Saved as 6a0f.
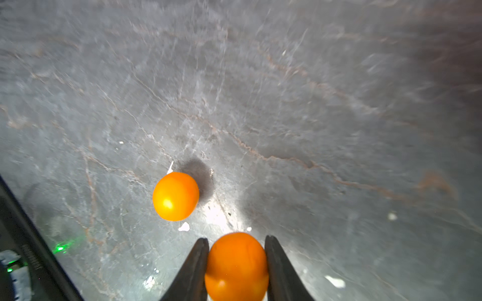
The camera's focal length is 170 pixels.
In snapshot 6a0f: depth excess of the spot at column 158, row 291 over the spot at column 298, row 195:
0.03 m
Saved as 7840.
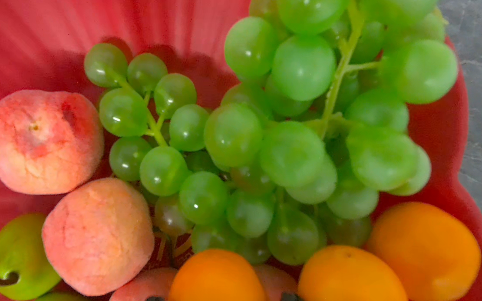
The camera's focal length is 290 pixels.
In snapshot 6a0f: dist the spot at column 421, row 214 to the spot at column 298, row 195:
0.07 m
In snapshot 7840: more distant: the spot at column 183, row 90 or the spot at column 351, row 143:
the spot at column 183, row 90
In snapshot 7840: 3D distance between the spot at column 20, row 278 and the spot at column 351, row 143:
0.13 m
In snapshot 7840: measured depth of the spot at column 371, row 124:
0.10 m
